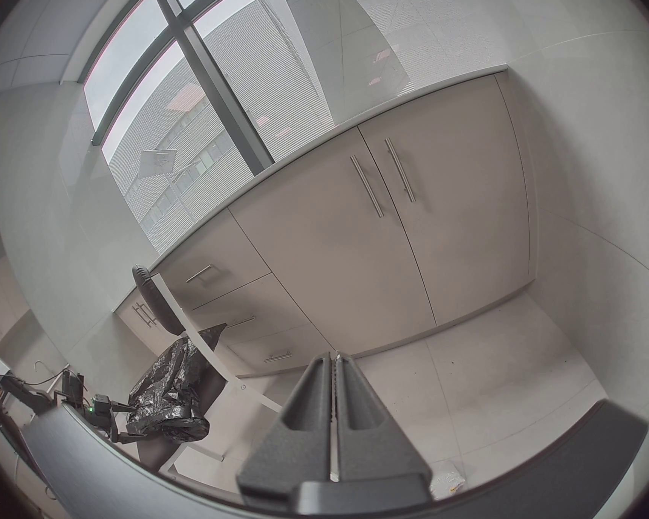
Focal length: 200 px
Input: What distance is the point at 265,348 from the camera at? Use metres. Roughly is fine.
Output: around 0.75 m
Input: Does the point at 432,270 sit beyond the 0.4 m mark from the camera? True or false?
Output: true
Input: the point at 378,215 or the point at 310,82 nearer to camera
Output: the point at 378,215
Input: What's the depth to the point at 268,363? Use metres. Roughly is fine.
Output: around 0.81 m
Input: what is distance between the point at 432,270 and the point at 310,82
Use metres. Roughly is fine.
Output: around 0.94 m
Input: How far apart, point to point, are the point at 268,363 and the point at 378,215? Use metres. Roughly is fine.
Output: around 0.77 m
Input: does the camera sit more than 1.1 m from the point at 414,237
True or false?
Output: false
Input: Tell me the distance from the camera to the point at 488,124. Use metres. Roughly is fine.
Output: around 0.30 m
